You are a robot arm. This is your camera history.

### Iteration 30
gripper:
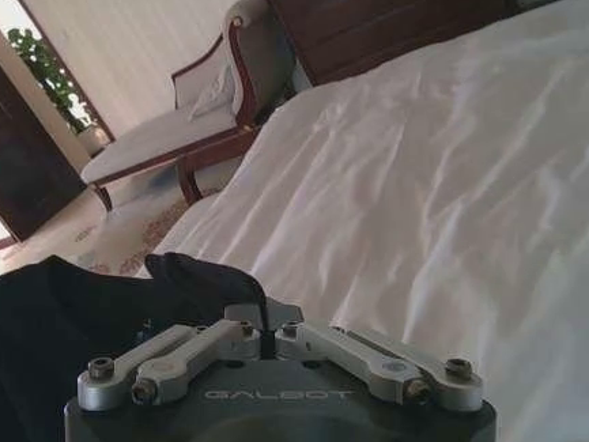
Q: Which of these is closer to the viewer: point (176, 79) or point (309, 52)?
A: point (309, 52)
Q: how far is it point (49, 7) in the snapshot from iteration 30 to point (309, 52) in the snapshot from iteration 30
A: approximately 231 centimetres
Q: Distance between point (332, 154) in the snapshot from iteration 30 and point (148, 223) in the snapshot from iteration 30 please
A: approximately 240 centimetres

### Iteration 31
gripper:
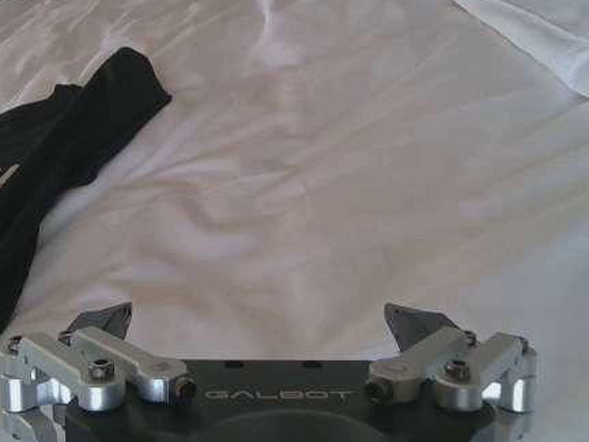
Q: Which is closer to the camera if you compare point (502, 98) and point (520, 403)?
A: point (520, 403)
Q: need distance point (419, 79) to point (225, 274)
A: approximately 26 centimetres
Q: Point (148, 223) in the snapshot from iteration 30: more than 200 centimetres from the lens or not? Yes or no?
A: yes
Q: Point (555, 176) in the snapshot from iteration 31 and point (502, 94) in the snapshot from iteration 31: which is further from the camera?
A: point (502, 94) in the snapshot from iteration 31
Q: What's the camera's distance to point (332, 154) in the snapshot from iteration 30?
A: approximately 114 centimetres
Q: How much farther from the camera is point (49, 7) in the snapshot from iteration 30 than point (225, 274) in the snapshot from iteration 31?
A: 358 centimetres
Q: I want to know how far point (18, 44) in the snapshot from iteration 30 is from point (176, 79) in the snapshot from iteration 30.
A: approximately 199 centimetres
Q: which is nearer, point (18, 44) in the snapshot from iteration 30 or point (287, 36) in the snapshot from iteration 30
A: point (287, 36) in the snapshot from iteration 30
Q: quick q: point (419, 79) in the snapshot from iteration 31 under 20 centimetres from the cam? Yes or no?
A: no
